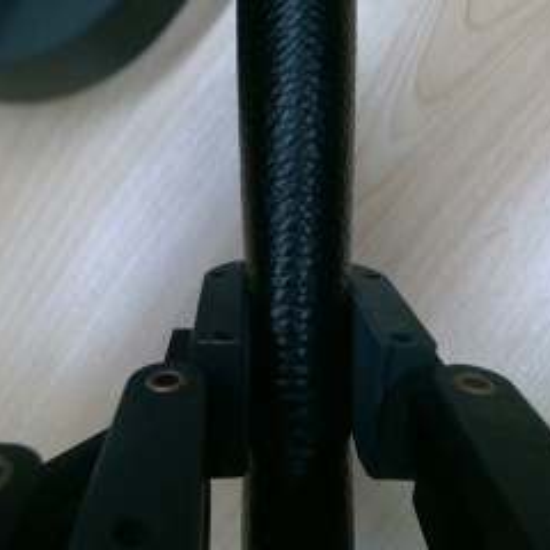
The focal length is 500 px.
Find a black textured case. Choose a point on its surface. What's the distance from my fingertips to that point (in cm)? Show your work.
Where the fingertips would meet: pixel (285, 308), depth ≈ 11.4 cm
Black textured case: pixel (296, 173), depth ≈ 8.6 cm
Forward = object depth − fingertip depth = 8.6 − 11.4 = -2.8 cm
Right of the fingertips ≈ 0.0 cm
Down from the fingertips ≈ -2.5 cm
Total distance = √(forward² + right² + down²) = √((-2.8)² + 0.0² + (-2.5)²) = 3.8 cm
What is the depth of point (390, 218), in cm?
17.0
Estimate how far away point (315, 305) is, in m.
0.09
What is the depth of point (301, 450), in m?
0.08
